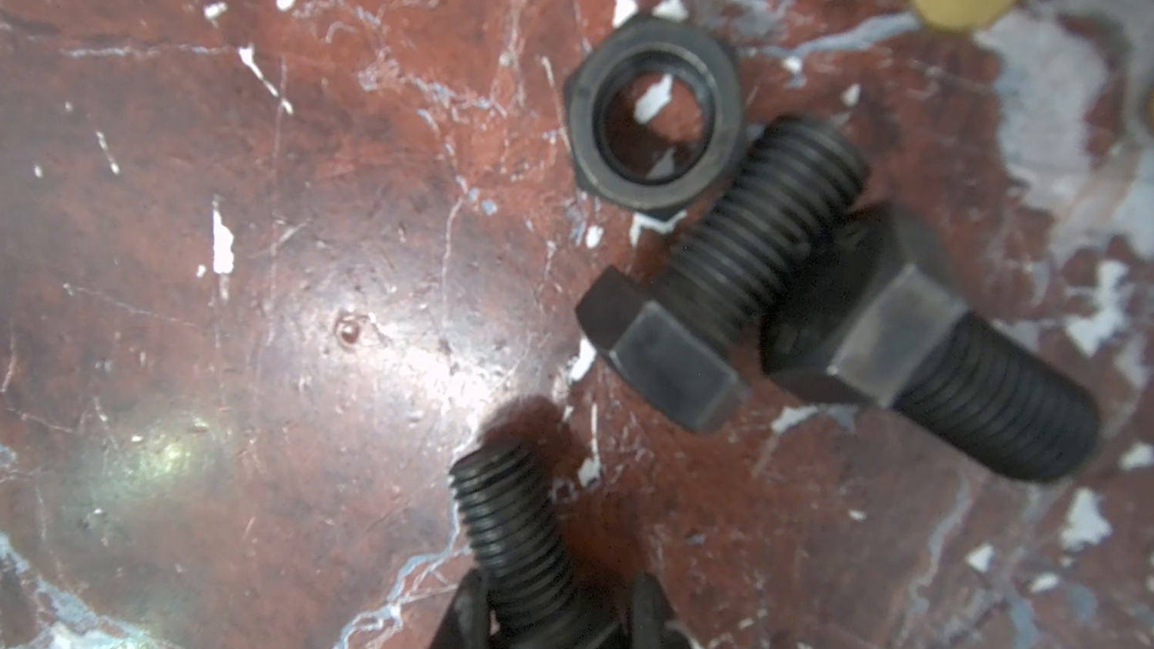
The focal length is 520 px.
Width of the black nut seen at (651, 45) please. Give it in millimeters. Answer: 23 mm.
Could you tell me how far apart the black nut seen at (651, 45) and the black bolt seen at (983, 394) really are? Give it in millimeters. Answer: 59 mm.
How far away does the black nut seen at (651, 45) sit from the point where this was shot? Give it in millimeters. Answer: 67 mm.
